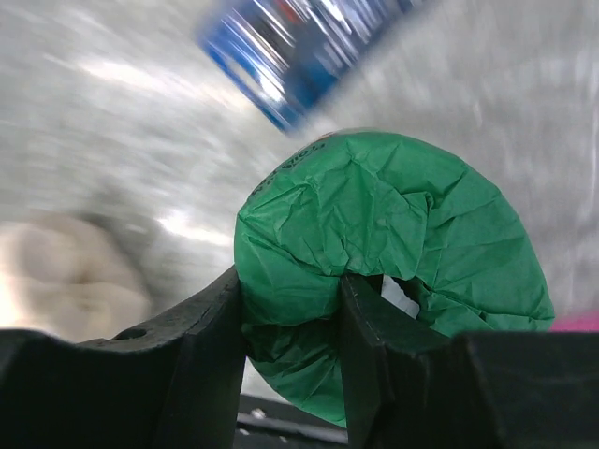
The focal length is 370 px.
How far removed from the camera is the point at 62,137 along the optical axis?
0.294 meters

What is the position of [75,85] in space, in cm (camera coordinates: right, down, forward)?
(-18.2, -10.8, 28.6)

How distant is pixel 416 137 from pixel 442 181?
0.164 meters

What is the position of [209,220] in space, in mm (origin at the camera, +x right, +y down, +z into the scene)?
(-80, -2, 304)

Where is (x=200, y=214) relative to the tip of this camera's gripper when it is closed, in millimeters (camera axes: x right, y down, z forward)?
(-82, -25, 154)

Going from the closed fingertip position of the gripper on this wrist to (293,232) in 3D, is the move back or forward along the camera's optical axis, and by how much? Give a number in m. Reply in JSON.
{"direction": "back", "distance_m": 0.028}

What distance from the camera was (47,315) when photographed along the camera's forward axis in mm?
219

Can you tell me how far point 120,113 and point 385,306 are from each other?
0.917 feet

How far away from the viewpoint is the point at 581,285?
1.003 ft

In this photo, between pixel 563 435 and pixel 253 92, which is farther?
pixel 253 92

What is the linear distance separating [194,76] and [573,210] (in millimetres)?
320

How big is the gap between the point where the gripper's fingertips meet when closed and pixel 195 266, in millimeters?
187

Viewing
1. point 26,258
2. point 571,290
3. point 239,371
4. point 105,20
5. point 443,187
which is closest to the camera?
point 239,371

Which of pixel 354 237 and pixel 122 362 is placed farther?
pixel 354 237

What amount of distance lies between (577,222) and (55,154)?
0.428 metres

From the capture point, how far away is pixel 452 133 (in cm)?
28.5

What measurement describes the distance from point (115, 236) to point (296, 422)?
235 millimetres

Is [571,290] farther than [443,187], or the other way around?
[571,290]

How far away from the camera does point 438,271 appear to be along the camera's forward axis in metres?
0.133

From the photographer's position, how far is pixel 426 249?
134mm

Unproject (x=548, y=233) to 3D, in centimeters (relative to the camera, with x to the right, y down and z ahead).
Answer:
(19.8, 0.9, 29.8)

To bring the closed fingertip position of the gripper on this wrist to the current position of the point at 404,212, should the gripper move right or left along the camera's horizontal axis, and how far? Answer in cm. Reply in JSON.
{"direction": "right", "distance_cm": 4.0}

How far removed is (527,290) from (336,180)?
7.9cm

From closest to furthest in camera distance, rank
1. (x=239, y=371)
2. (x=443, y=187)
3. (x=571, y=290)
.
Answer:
(x=239, y=371) → (x=443, y=187) → (x=571, y=290)

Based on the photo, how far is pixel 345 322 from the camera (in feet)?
0.327

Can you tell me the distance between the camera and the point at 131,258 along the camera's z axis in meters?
0.312

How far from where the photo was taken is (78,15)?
0.276 m
